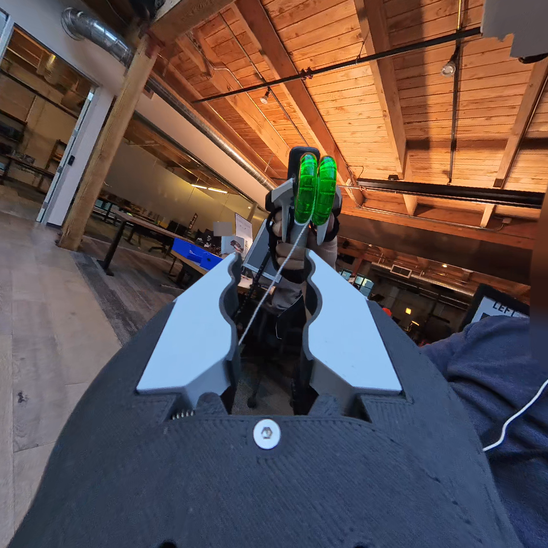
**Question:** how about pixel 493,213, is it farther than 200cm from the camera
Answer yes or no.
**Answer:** yes

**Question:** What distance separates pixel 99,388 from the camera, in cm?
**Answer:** Approximately 6.3cm.

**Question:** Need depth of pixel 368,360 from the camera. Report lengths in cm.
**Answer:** 7.0cm.

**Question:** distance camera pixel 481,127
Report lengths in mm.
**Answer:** Roughly 2765mm.

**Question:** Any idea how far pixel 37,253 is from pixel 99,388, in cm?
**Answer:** Around 339.4cm.

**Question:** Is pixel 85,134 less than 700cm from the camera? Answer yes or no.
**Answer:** yes

